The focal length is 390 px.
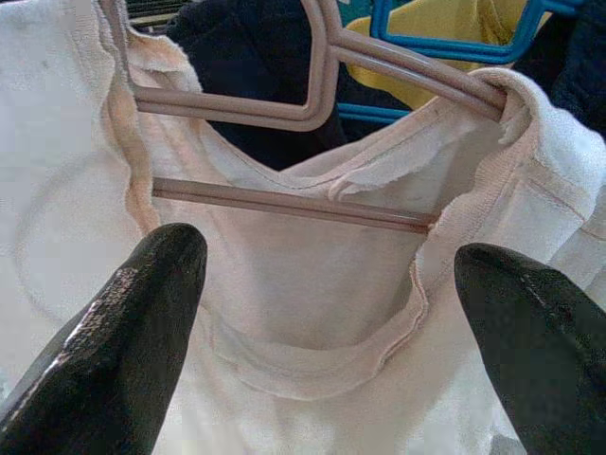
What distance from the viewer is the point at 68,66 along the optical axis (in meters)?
0.145

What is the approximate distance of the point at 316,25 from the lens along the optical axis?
0.136 meters

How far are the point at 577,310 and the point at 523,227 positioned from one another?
83mm

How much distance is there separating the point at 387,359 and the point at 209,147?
142mm

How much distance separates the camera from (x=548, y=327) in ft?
0.224

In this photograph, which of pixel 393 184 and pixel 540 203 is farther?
pixel 393 184

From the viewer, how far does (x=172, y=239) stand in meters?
0.087

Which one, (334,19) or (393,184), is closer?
(334,19)

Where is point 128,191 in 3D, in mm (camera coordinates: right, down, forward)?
(-82, -16, 175)

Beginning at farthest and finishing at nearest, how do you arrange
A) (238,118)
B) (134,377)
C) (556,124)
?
(238,118) > (556,124) > (134,377)

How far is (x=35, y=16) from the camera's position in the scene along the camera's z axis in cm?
13.7

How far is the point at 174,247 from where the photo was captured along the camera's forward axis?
8.4cm

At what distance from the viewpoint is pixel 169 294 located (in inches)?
2.98

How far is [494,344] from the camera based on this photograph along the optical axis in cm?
8.4

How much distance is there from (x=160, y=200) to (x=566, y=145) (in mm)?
175

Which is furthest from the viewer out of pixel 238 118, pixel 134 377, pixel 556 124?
pixel 238 118

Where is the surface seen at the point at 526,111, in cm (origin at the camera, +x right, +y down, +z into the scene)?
(7.7, -4.0, 13.2)

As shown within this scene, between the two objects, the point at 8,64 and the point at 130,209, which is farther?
the point at 130,209

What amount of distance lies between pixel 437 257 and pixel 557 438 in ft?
0.349

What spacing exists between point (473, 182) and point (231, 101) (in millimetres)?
108

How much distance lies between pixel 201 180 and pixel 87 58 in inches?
2.66

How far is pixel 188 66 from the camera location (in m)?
0.167

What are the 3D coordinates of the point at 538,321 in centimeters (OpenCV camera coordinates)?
(4.3, 1.8, 7.1)
